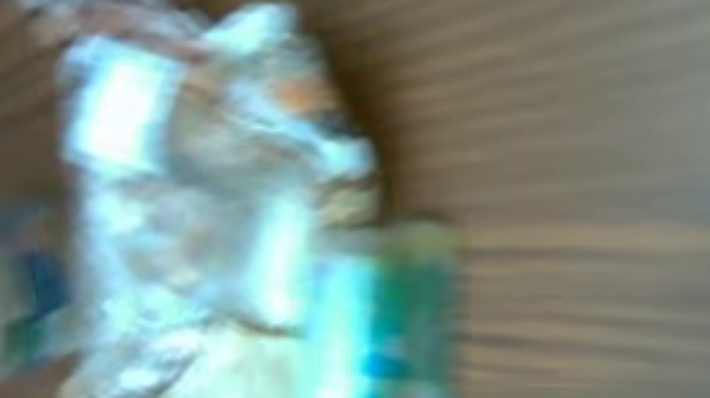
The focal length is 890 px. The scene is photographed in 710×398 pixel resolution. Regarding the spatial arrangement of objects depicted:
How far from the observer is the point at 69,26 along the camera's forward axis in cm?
34.2

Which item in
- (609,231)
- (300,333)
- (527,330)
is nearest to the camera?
(609,231)

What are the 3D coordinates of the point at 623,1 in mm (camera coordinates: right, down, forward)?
(79, -58, 256)

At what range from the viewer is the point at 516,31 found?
0.905 ft

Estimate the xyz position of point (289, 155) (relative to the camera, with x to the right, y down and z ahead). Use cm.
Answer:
(-2.0, -1.4, 30.3)

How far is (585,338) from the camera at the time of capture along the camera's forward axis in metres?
0.279

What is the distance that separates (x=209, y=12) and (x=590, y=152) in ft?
0.494

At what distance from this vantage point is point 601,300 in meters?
0.274

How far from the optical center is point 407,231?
0.309 m

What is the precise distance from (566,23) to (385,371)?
0.390 feet

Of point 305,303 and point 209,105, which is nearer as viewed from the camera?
point 209,105

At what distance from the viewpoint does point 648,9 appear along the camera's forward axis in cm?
25.2

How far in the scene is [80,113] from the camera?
0.335 metres

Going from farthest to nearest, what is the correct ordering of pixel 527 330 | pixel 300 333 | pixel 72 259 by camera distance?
pixel 72 259, pixel 300 333, pixel 527 330

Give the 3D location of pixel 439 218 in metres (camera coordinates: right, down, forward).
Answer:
(0.029, 0.006, 0.302)

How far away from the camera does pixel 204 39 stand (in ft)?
0.985

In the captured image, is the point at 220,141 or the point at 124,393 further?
the point at 124,393

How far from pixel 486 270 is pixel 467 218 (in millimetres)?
19

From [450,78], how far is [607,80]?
0.173ft

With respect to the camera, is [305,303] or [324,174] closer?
[324,174]

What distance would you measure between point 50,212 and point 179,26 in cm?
12.3

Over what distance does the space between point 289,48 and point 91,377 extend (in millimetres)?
152

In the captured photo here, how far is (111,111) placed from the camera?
32.4 centimetres
